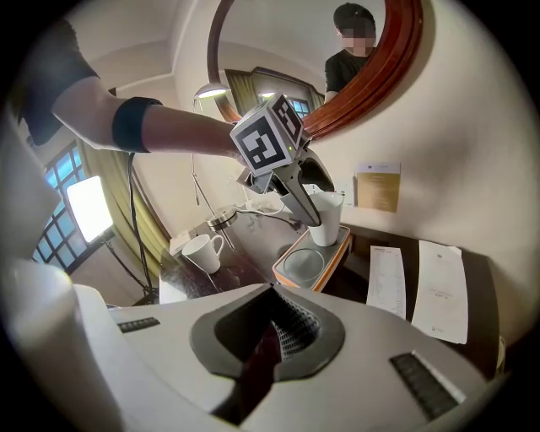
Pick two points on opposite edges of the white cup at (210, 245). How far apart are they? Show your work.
True span: about 10.0 cm
Opposite edges: (196, 264), (219, 234)
Span in pixels = sqrt((219 - 196)^2 + (264 - 234)^2) = 38 px
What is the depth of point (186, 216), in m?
1.11
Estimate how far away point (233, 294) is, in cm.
9.0
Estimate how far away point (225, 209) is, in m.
0.69
